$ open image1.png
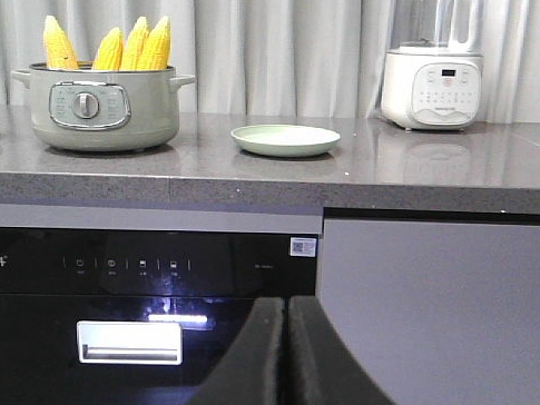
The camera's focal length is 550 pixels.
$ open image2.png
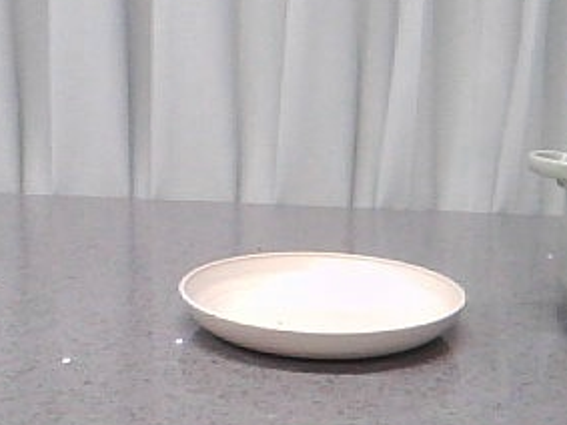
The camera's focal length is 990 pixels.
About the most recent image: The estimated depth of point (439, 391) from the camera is 573 millimetres.
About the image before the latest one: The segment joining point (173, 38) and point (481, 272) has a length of 912 millimetres.
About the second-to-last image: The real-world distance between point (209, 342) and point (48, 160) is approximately 383 millimetres.
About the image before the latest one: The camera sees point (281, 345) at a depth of 95 millimetres.
